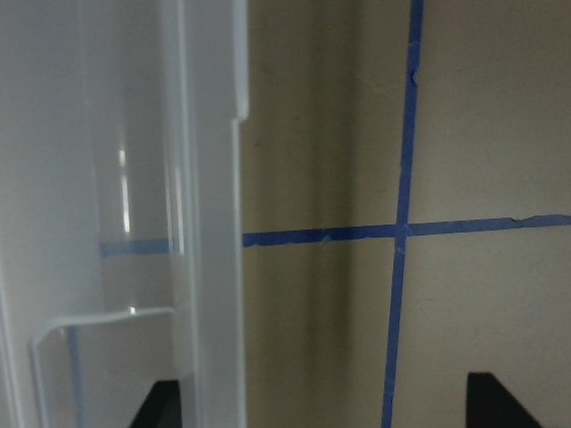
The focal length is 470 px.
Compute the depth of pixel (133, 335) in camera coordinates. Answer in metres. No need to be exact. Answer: About 0.32 m.
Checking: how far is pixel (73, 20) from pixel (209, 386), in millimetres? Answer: Estimated: 256 mm.
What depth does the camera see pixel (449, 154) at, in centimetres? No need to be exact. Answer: Close to 36 cm.
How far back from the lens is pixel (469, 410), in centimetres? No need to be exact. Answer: Maybe 14 cm.
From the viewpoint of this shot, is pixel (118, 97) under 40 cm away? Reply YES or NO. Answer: YES.
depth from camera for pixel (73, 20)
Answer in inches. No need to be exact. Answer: I'd say 11 in.
